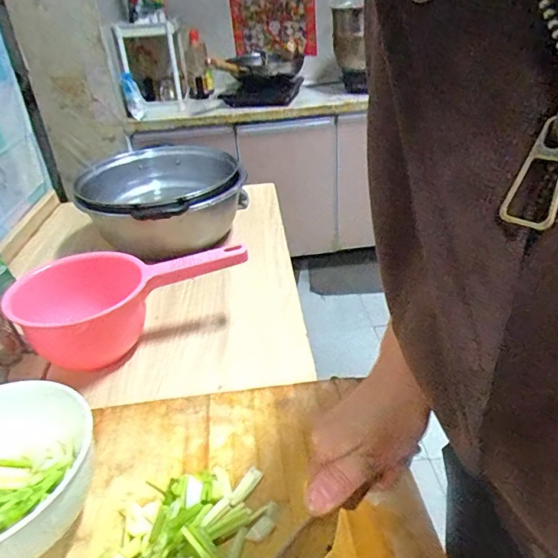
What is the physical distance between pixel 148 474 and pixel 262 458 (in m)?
0.100

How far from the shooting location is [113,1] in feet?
5.741

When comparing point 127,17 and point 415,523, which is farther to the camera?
point 127,17

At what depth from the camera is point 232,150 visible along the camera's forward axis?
1.699 meters

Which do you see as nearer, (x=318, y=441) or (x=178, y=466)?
(x=318, y=441)

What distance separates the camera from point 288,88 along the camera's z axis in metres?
1.831

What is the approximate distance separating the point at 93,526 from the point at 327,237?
1650 mm

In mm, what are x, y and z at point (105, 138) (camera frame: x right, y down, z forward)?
(-619, -501, 1650)

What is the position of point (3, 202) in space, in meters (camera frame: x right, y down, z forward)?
(-0.490, -0.136, 0.823)

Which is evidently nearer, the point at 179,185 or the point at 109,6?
the point at 179,185

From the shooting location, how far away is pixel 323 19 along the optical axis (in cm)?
197.5

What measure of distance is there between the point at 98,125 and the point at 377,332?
1.247m

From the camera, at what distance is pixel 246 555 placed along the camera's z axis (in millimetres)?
339

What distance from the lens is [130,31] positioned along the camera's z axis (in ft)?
5.947

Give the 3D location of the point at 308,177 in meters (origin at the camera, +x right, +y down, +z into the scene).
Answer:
(0.115, -0.400, 1.823)

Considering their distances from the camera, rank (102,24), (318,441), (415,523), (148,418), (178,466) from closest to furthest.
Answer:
(318,441), (415,523), (178,466), (148,418), (102,24)

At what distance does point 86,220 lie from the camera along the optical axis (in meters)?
0.930

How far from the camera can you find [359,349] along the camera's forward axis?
1.737 meters

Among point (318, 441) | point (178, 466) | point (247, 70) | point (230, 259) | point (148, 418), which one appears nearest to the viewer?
point (318, 441)

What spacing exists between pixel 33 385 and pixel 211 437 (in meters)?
0.160

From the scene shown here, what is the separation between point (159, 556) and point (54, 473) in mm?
102

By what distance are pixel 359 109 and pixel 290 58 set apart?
0.349 m

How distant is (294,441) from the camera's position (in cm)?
42.7
